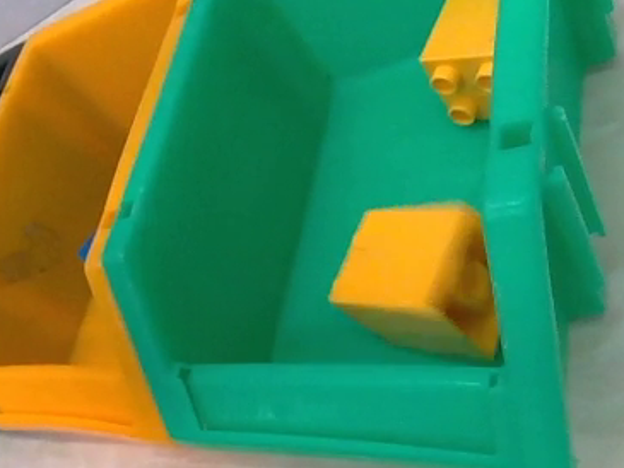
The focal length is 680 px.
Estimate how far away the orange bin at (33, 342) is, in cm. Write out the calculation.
Actual size ≈ 18.0 cm
Opposite edges: (33, 427), (66, 20)
Size in pixels = √((66 − 33)² + (427 − 20)²) = 408 px
Depth = focal length × actual size ÷ size in pixels = 680 × 18.0 ÷ 408 = 30.0 cm
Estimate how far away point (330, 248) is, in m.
0.251
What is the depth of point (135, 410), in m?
0.223
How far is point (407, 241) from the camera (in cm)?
18.9
